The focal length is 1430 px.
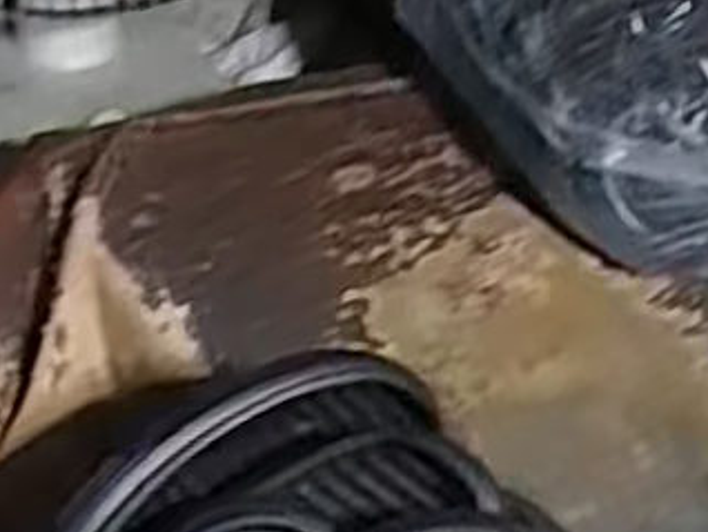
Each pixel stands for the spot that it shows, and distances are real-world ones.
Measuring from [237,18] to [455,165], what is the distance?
0.392 meters

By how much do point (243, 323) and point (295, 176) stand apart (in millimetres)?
108

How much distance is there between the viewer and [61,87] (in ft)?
3.086

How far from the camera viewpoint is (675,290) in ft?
2.216

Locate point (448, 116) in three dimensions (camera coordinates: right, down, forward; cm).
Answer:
(5.0, -8.0, 75.9)

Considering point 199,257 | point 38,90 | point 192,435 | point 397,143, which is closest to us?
point 192,435

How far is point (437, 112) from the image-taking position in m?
0.767

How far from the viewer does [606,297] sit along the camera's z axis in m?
0.668

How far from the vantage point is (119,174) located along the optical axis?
68.7cm

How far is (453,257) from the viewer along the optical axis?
67.9 centimetres

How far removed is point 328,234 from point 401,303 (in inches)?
2.57

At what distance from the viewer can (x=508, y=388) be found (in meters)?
0.611

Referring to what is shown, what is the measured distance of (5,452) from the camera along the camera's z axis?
0.594 m

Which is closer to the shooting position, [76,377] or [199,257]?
[76,377]

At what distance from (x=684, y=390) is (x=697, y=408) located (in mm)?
12

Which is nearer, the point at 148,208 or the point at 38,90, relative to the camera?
the point at 148,208

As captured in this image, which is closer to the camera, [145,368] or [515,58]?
[145,368]

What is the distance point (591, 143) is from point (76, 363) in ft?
0.825

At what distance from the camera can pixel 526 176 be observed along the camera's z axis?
27.64 inches

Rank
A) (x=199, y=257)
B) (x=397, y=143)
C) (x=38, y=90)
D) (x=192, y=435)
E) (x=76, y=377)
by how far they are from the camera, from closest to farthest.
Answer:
1. (x=192, y=435)
2. (x=76, y=377)
3. (x=199, y=257)
4. (x=397, y=143)
5. (x=38, y=90)

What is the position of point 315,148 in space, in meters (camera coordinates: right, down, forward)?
(-0.020, -0.061, 0.733)

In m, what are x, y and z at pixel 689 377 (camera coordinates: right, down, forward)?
(0.148, 0.049, 0.631)

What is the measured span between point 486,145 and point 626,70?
0.085 metres
